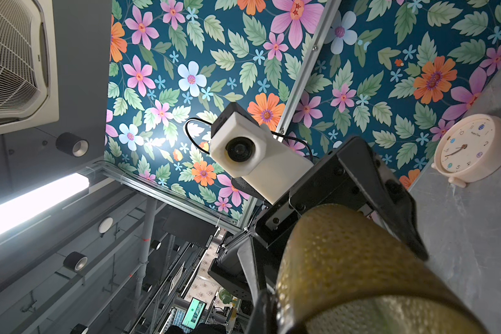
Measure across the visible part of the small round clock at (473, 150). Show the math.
Actual span ≈ 12.6 cm
Edge pixels: (451, 127), (494, 171)
Span in the image = √((494 - 451)² + (171 - 127)²) = 62 px
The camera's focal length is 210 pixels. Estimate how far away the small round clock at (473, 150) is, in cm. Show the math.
Distance = focal length · actual span / span in the image = 210 · 12.6 / 62 = 42.7 cm
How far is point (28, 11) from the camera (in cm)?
142.9
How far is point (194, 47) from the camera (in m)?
0.596
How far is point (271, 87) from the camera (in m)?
0.608
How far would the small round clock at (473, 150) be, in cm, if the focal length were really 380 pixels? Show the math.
Distance = focal length · actual span / span in the image = 380 · 12.6 / 62 = 77.2 cm
